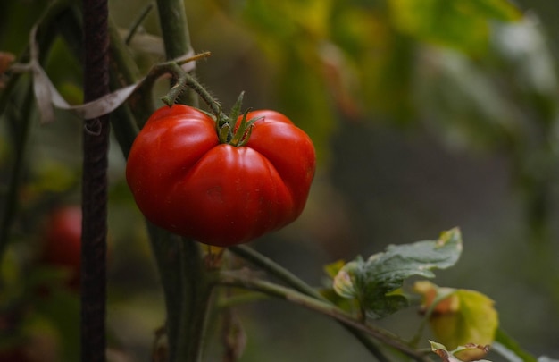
the green calyx depth	0.529 metres
approx. length of the ripe tomato seen at x=219, y=176	0.089 metres
the green leaf seen at x=394, y=273 width, estimated	0.032 metres
the ripe tomato seen at x=219, y=176 or the green leaf seen at x=394, y=273 farther away	The green leaf
